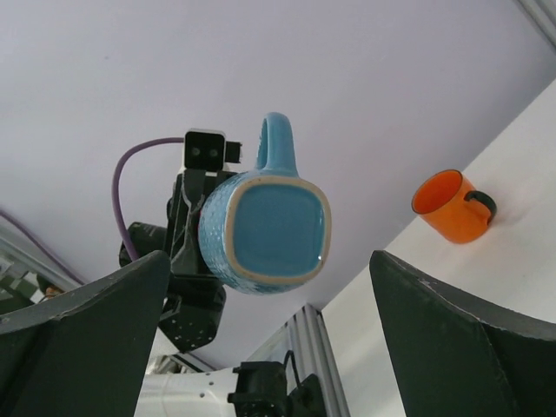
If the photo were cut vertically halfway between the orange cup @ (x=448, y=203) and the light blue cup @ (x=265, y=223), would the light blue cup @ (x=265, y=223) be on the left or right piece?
Left.
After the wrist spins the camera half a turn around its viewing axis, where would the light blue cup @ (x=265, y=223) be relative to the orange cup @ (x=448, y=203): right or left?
Right.
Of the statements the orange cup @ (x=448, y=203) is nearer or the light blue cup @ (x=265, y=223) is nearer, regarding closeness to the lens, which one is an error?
The orange cup is nearer.
